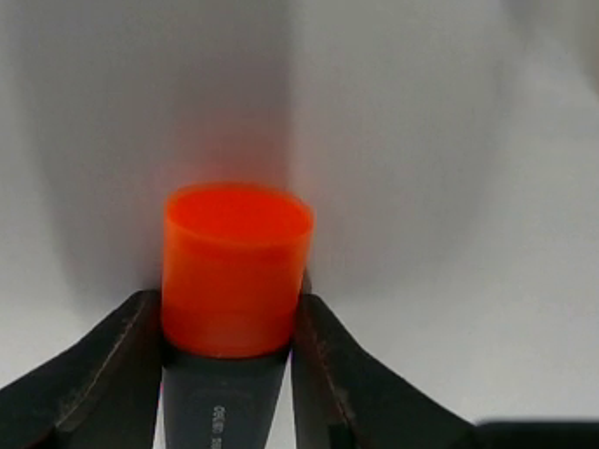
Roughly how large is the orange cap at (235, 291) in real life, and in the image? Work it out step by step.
Real size ≈ 3.2 cm
Edge pixels: (232, 358), (241, 184)
Size in pixels = √((241 - 232)² + (358 - 184)²) = 174 px
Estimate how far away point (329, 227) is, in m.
0.136
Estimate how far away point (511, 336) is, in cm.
16.0
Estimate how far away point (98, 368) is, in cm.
9.9
